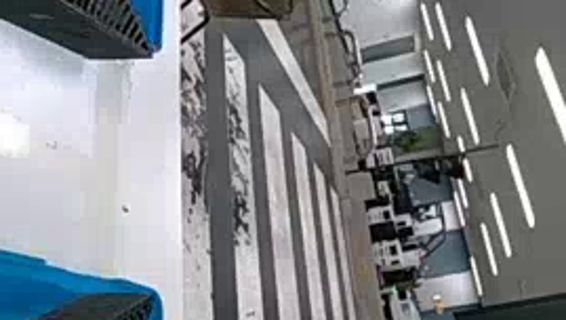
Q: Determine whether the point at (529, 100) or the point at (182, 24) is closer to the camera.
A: the point at (182, 24)
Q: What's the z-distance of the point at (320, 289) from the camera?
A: 15.4 feet
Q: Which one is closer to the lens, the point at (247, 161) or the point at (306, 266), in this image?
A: the point at (247, 161)
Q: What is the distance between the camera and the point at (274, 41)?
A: 16.8 feet
